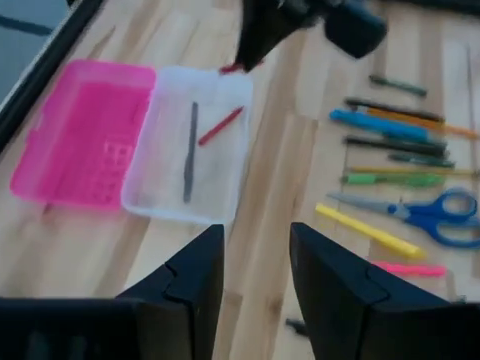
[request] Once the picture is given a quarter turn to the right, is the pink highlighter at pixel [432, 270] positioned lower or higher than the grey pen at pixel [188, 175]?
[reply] lower
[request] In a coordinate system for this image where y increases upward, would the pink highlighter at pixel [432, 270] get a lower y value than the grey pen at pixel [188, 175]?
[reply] yes
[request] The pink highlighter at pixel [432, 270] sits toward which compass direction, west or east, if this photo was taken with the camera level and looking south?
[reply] west
